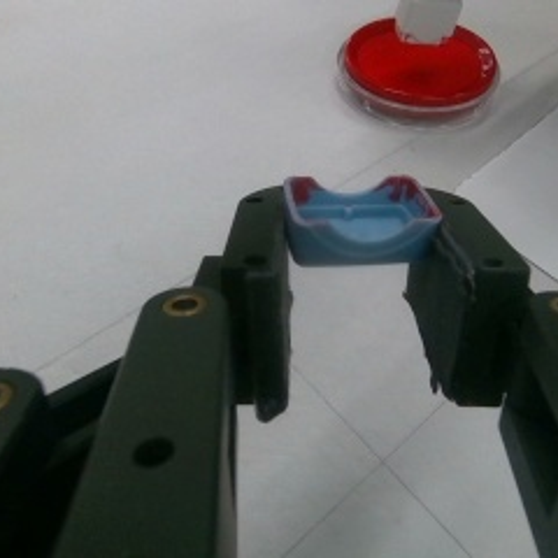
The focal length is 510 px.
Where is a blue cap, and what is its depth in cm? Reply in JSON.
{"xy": [359, 219], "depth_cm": 10.8}
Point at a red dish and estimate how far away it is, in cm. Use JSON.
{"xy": [419, 63], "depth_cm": 24.9}
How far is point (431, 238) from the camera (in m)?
0.10
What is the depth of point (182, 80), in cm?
25.7
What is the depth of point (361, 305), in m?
0.18
